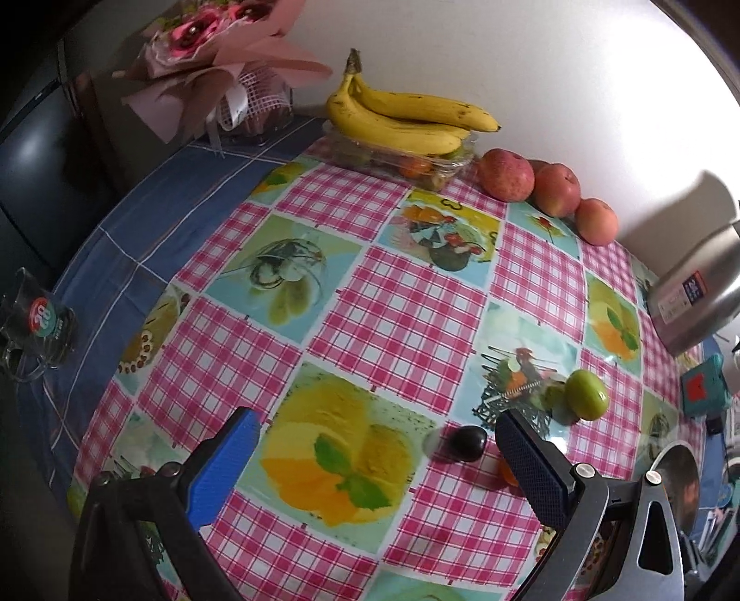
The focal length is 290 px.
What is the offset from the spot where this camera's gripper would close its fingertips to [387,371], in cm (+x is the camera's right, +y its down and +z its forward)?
(1.0, 0.1, 8.6)

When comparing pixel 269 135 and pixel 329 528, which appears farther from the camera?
pixel 269 135

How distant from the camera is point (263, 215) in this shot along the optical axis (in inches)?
10.94

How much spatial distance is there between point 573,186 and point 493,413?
0.320 meters

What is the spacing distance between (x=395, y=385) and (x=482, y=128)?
317 millimetres

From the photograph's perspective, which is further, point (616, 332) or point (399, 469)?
point (616, 332)

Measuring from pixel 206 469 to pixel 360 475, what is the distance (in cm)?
13.8

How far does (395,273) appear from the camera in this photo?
10.05 inches

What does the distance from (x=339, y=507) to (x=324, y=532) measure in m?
0.023

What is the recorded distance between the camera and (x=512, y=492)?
0.179 metres

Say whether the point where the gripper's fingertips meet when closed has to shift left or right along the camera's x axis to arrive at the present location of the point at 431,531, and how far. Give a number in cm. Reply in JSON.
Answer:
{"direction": "right", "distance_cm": 4.2}

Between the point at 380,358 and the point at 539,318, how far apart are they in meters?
0.164

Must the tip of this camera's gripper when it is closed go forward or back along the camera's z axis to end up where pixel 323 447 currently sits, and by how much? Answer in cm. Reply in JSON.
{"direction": "forward", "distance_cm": 5.7}

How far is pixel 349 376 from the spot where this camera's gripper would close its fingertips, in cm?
8.3

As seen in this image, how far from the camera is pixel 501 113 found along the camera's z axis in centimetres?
28.4

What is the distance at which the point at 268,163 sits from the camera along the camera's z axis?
0.325 metres

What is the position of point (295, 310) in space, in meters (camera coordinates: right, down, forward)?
(-0.066, -0.012, 0.232)

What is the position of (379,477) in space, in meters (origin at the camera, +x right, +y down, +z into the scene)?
(0.003, 0.108, 0.181)

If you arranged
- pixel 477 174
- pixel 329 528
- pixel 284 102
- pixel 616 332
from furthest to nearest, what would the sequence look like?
1. pixel 477 174
2. pixel 284 102
3. pixel 616 332
4. pixel 329 528

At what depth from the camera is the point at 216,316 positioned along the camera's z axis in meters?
0.223

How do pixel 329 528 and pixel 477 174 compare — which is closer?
pixel 329 528

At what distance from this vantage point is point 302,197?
0.290 meters

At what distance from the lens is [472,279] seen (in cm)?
25.8

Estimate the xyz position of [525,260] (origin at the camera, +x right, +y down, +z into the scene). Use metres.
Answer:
(0.166, -0.071, 0.275)

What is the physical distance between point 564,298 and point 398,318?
0.189m

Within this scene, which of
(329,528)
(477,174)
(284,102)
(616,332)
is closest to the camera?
(329,528)

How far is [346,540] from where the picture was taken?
0.516 ft
